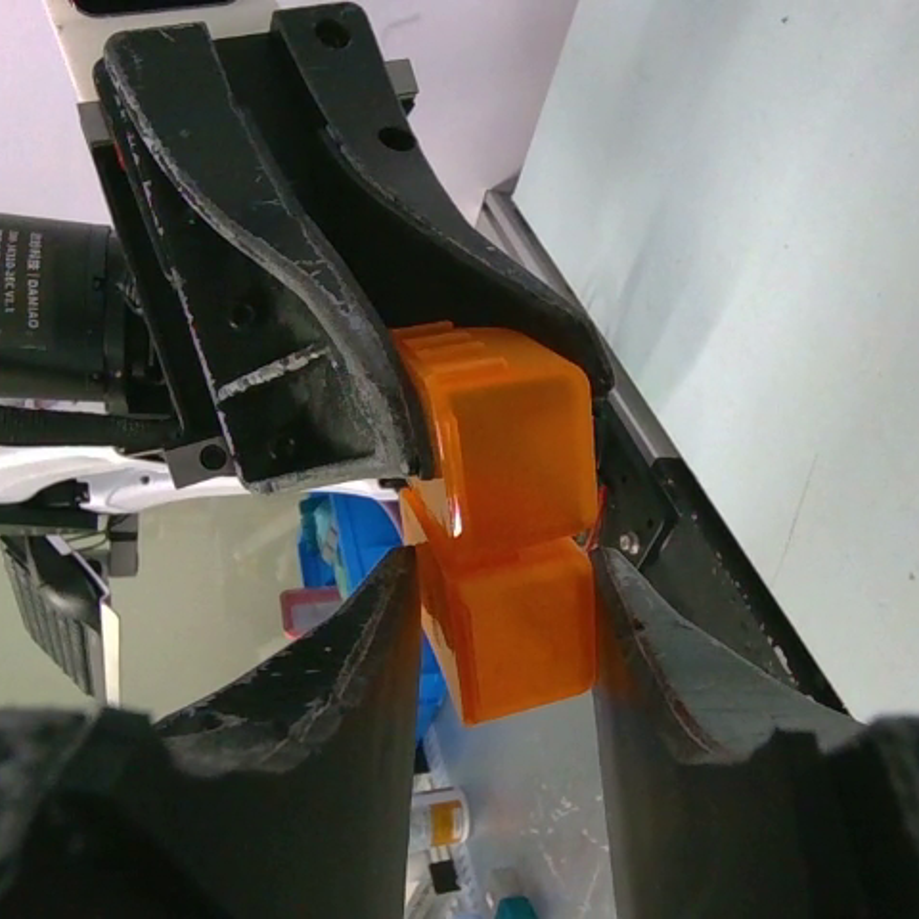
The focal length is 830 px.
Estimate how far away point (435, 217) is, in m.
0.150
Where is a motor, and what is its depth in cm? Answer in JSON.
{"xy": [22, 288], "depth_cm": 23.1}
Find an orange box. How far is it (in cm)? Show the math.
Location: (510, 517)
Endpoints: (490, 329), (511, 714)
Size in pixels = sqrt((511 - 490)^2 + (714 - 329)^2) = 386 px
Physical size ≈ 5.9 cm
Distance from the camera = focal length * physical size / size in pixels = 830 * 5.9 / 386 = 12.7 cm
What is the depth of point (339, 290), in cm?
13.4
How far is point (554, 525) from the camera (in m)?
0.122
